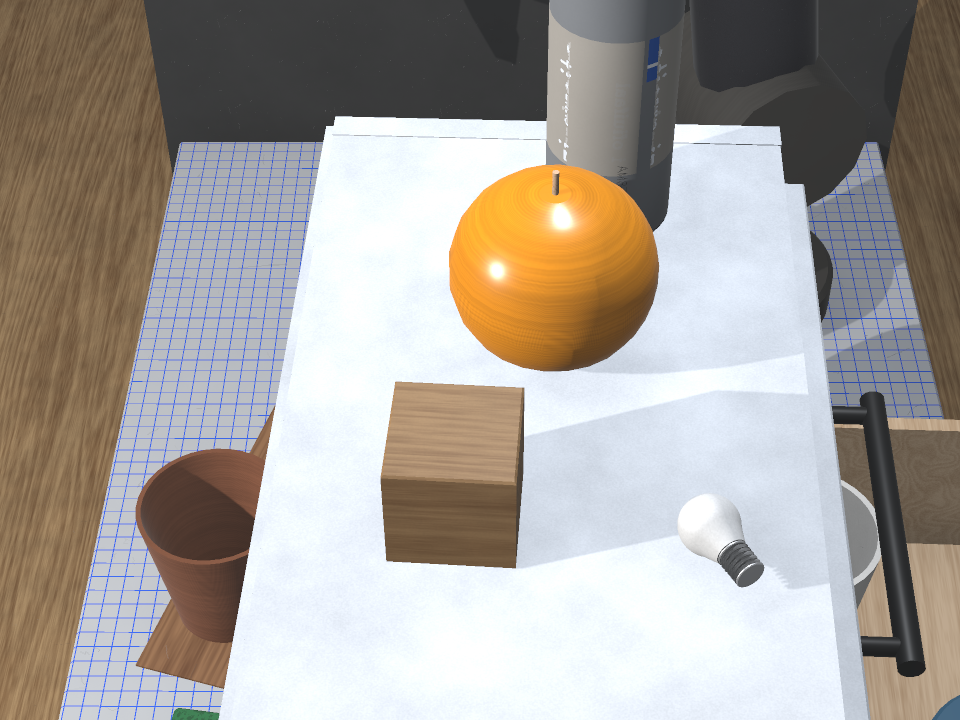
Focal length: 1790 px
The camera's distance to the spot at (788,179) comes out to 118.3 centimeters.
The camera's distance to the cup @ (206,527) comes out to 112.6 centimeters.
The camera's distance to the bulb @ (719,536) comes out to 62.2 centimeters.
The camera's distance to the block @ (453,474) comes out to 60.6 centimeters.
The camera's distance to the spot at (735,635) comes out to 61.4 centimeters.
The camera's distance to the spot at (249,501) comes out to 111.2 centimeters.
